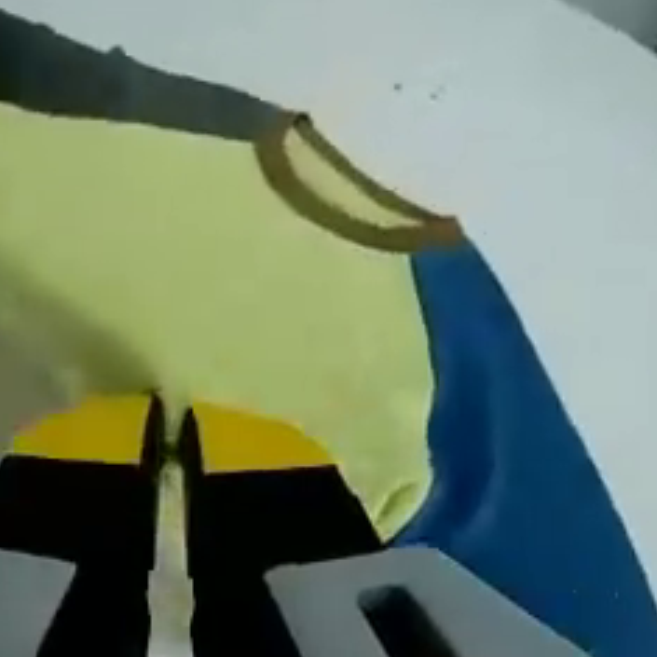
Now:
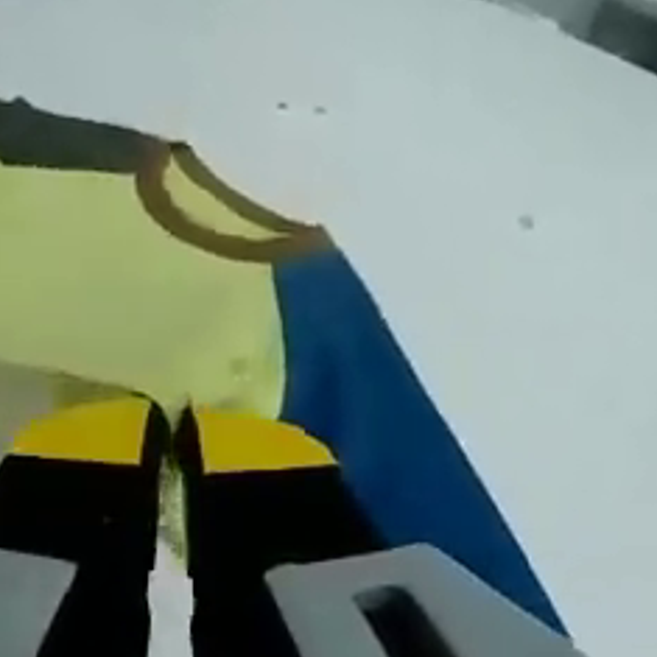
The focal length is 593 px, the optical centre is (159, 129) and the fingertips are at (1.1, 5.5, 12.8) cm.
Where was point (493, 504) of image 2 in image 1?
[630, 543]
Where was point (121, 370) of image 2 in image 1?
[246, 356]
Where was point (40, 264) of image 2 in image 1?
[156, 236]
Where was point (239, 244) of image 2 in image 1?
[368, 230]
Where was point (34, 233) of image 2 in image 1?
[148, 199]
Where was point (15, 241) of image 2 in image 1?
[127, 207]
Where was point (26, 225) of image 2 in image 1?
[136, 187]
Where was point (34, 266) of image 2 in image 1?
[150, 238]
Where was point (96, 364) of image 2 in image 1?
[219, 347]
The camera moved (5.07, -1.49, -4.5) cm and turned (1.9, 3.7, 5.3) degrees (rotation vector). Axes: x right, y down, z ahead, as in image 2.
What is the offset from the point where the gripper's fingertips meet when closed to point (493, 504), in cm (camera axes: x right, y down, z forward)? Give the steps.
Same point in image 1: (630, 543)
Lens distortion: too large to triangulate
Estimated depth ≈ 20.1 cm
Right of the camera ≈ 15.4 cm
Down from the camera ≈ 17.3 cm
Offset = (right, down, depth) - fingertips = (15.4, 17.3, 20.1) - (1.1, 5.5, 12.8) = (14.3, 11.8, 7.3) cm
Would closing now pinch that exact spot? no
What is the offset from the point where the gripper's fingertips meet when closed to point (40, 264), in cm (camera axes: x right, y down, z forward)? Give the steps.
Same point in image 1: (156, 236)
Lens distortion: small
With the camera's turn undone = (156, 236) rotated by (-1.9, -3.7, -5.3) degrees = (128, 258)
Disparity in x = 128 - 40 = 88 px
Pixels from centre = 128 - 159 = -31 px
Depth = (focal length · move right - pixels from centre · move ahead) / disparity = (593 · 5.07 - (-31) · (-4.5)) / 88 = (3006.51 - 139.5) / 88 = 2867.01 / 88 = 32.6 cm
Right of the camera ≈ -6.8 cm
Down from the camera ≈ 7.7 cm
Offset = (right, down, depth) - fingertips = (-6.8, 7.7, 32.6) - (1.1, 5.5, 12.8) = (-7.9, 2.2, 19.8) cm
Would closing now pinch that exact spot? no
